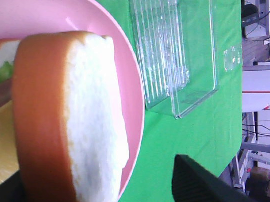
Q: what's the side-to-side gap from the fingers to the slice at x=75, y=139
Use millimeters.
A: 11 mm to the left
